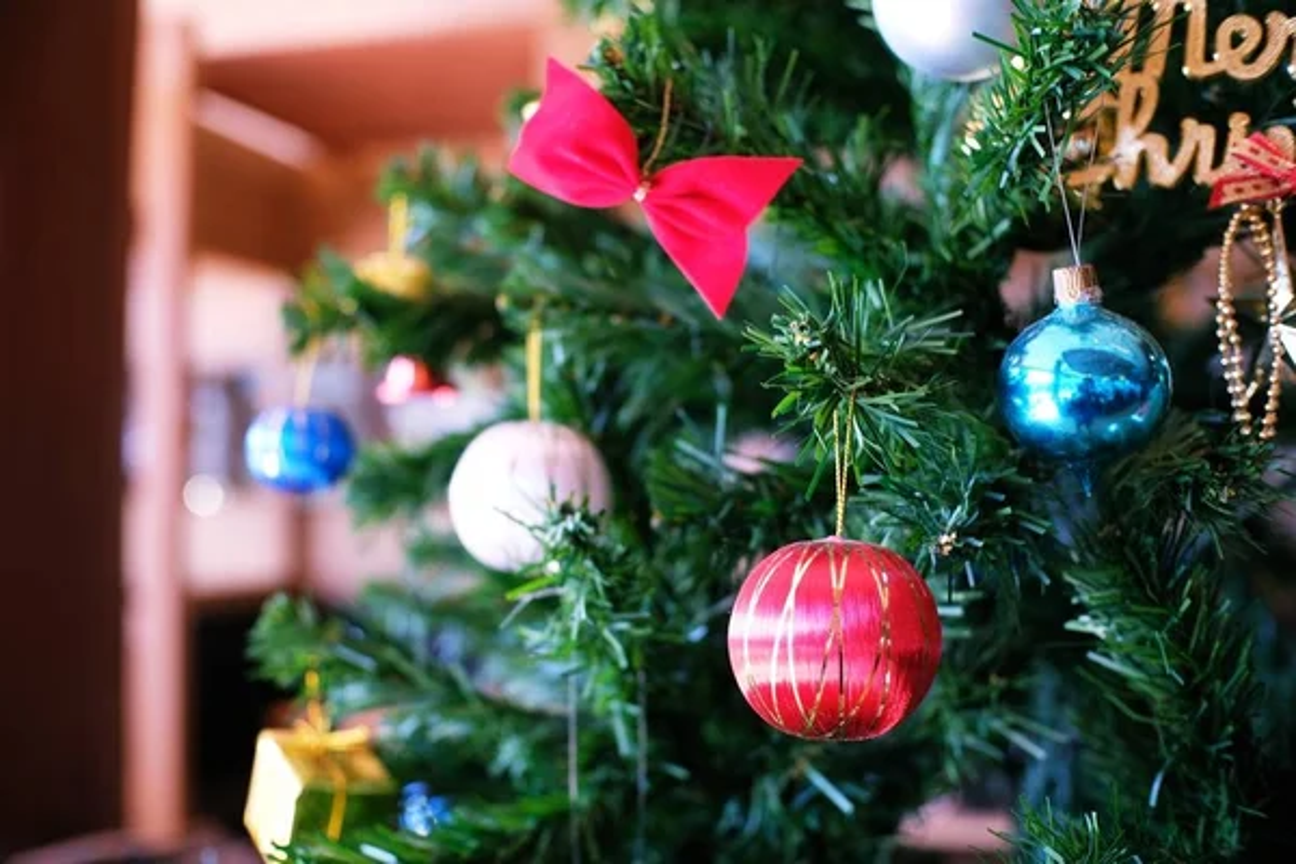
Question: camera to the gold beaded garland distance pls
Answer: 0.532 m

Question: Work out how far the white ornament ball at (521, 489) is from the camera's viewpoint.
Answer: 0.597 m

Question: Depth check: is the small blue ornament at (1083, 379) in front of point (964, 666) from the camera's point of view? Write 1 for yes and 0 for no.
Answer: 1

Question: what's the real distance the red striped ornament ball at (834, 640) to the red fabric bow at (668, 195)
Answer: 0.149 m

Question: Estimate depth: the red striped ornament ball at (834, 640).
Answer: 0.481 m

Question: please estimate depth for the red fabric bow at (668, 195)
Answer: 0.547 m

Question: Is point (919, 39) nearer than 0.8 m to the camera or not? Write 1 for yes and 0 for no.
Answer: 1

